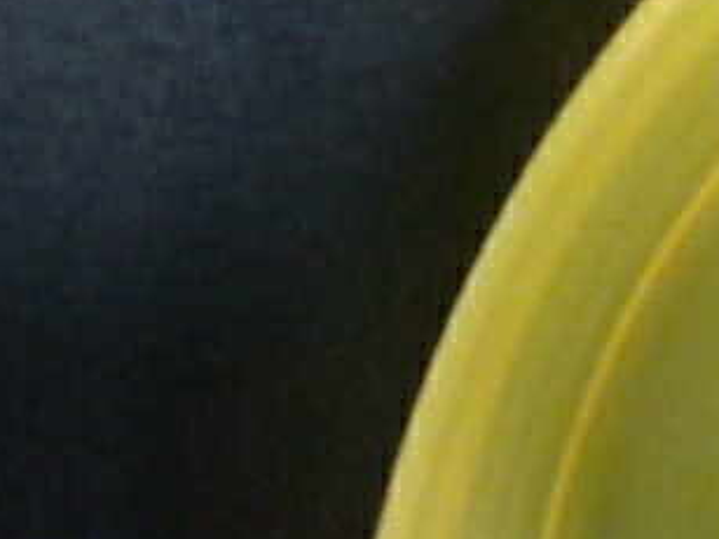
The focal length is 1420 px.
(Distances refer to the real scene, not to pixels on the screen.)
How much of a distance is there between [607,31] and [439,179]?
1.8cm

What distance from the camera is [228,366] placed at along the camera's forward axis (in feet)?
0.379

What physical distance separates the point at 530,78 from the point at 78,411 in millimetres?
46

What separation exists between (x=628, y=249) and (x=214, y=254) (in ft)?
0.108

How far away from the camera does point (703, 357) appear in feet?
0.380

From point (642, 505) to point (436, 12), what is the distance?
0.043 metres

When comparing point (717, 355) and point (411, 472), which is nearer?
point (411, 472)

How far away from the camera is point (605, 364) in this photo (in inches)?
4.53

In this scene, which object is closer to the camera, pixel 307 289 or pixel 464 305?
pixel 464 305

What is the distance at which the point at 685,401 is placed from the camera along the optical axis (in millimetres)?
116

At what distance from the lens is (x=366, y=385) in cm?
11.6

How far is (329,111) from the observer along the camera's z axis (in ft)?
0.378

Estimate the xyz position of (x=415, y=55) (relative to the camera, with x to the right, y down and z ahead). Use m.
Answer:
(0.005, -0.017, 0.115)

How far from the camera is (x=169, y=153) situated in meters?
0.115

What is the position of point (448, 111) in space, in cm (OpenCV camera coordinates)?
(0.7, -1.3, 11.5)

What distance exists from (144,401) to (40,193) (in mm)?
19

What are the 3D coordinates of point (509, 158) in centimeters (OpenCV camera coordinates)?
(1.2, -0.9, 11.6)

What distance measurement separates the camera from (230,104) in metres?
0.115

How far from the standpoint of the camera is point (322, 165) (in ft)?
0.378
